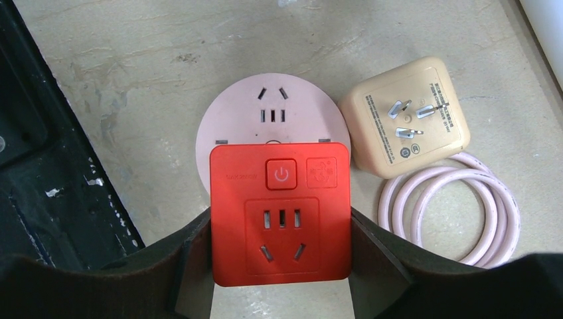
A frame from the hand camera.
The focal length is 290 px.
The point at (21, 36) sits 206 mm from the camera.
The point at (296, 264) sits 117 mm from the camera.
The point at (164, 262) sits 77 mm from the camera.
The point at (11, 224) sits 204 mm from the camera.
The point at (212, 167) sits 123 mm from the camera.
